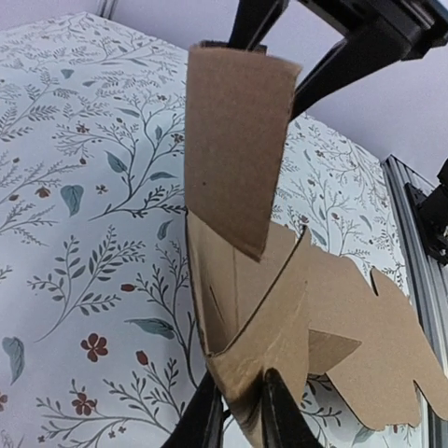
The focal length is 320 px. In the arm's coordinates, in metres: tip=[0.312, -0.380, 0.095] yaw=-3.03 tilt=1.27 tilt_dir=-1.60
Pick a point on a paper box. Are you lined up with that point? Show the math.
Paper box: pixel (366, 317)
Going straight down, the gripper lands at: (243, 383)
Error right in the picture ≈ 0.168 m
Error up in the picture ≈ 0.102 m
Picture right, in the arm's axes = (cos(yaw), sin(yaw)) = (cos(-3.03), sin(-3.03)) = (-0.994, -0.111)
Picture up, in the arm's axes = (-sin(yaw), cos(yaw)) = (0.111, -0.994)
Move = error right × picture right + error up × picture up = 0.168 × (-0.994, -0.111) + 0.102 × (0.111, -0.994) = (-0.156, -0.120) m
New position = tip + move = (0.312, -0.380) + (-0.156, -0.120) = (0.156, -0.500) m
Distance to move = √((-0.156)² + (-0.120)²) = 0.197 m
Lined up (within 0.02 m)? 0.197 ≥ 0.02, so no
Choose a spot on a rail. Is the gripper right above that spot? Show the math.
Rail: pixel (431, 280)
Going straight down, the gripper lands at: (243, 383)
Error right in the picture ≈ 0.330 m
Error up in the picture ≈ 0.185 m
Picture right, in the arm's axes = (cos(yaw), sin(yaw)) = (cos(-3.03), sin(-3.03)) = (-0.994, -0.111)
Picture up, in the arm's axes = (-sin(yaw), cos(yaw)) = (0.111, -0.994)
Move = error right × picture right + error up × picture up = 0.330 × (-0.994, -0.111) + 0.185 × (0.111, -0.994) = (-0.307, -0.221) m
New position = tip + move = (0.312, -0.380) + (-0.307, -0.221) = (0.005, -0.601) m
Distance to move = √((-0.307)² + (-0.221)²) = 0.378 m
Lined up (within 0.02 m)? 0.378 ≥ 0.02, so no
